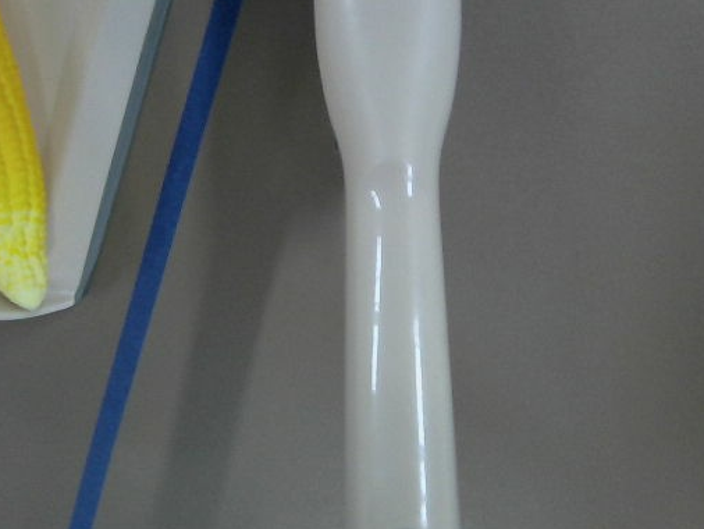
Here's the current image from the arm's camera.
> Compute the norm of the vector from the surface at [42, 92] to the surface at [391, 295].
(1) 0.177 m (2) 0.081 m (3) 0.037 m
1
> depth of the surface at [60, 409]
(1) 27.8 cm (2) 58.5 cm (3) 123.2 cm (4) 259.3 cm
1
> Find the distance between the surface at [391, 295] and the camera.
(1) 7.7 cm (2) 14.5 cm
2
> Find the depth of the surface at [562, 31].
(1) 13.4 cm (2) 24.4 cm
2
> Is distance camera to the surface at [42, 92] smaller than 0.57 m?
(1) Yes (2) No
1
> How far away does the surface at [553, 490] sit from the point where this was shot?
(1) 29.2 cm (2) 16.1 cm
1
